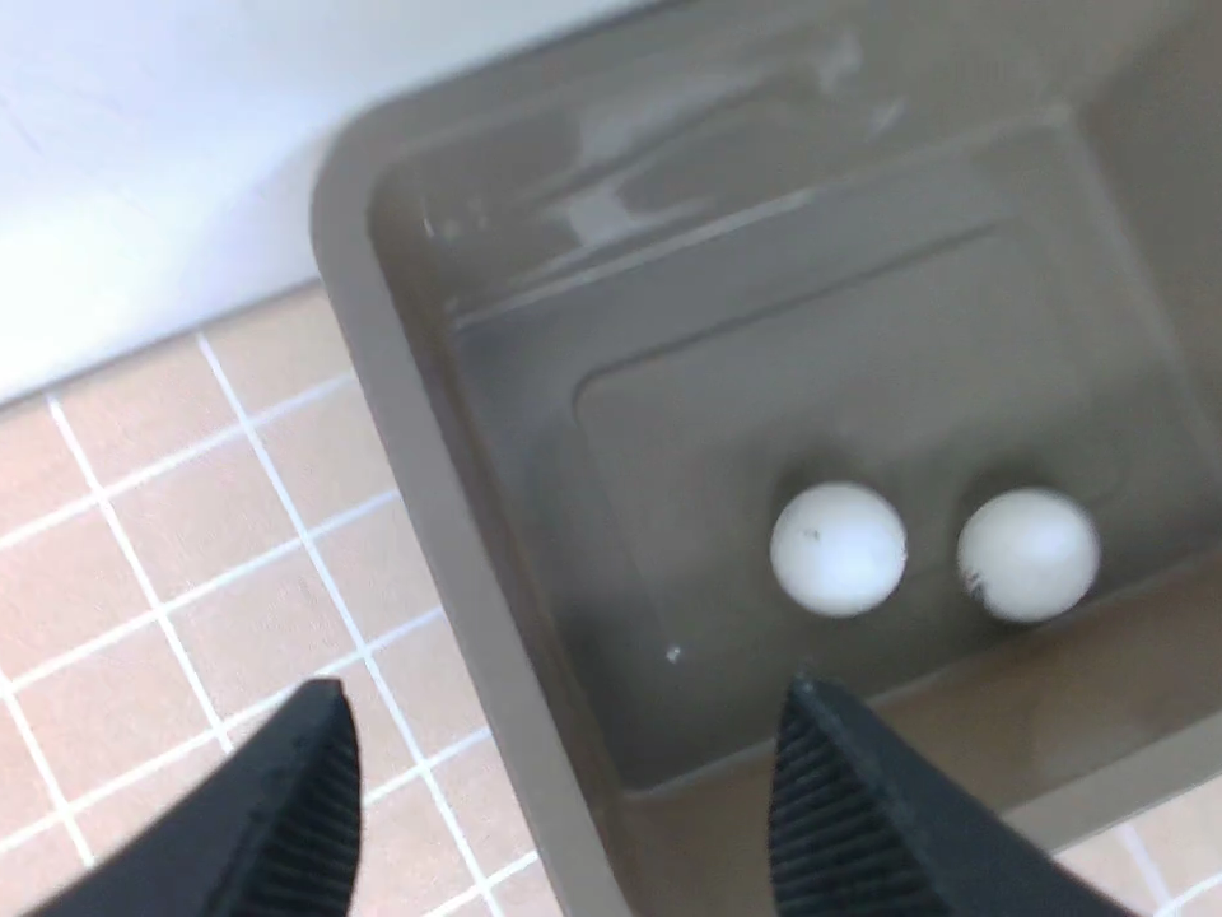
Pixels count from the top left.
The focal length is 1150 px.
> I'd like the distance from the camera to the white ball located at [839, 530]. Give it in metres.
Approximately 0.343 m.
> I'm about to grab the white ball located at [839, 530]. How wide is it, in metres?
Approximately 0.040 m.
